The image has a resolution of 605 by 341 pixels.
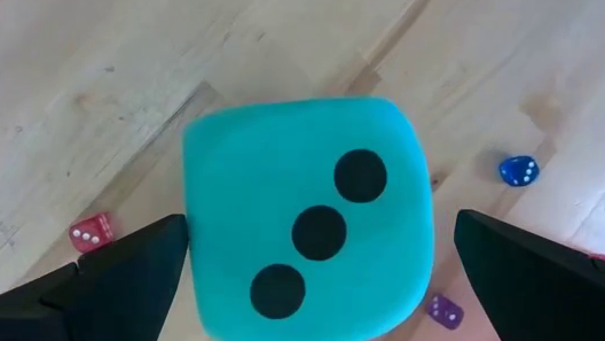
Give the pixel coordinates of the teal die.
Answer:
(308, 235)

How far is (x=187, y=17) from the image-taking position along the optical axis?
17.8 centimetres

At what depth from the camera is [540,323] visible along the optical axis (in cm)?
7.8

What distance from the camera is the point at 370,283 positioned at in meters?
0.12

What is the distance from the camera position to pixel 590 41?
0.735 feet

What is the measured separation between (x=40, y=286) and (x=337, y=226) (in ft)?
0.25

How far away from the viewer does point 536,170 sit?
20.6cm

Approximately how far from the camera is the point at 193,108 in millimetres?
181

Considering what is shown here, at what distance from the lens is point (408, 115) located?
0.666ft

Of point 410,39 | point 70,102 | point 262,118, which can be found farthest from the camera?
point 410,39

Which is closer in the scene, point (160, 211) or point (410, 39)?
point (160, 211)

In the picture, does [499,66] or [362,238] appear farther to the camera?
[499,66]

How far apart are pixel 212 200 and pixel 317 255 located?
3.5cm

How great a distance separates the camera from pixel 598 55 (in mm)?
226

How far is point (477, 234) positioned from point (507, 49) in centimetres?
15.9

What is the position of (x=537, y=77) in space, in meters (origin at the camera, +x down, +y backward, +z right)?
(-0.054, -0.218, 0.136)

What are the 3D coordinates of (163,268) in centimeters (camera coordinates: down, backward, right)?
(2.4, -9.1, -3.4)

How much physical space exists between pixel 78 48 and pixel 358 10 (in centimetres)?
13.7
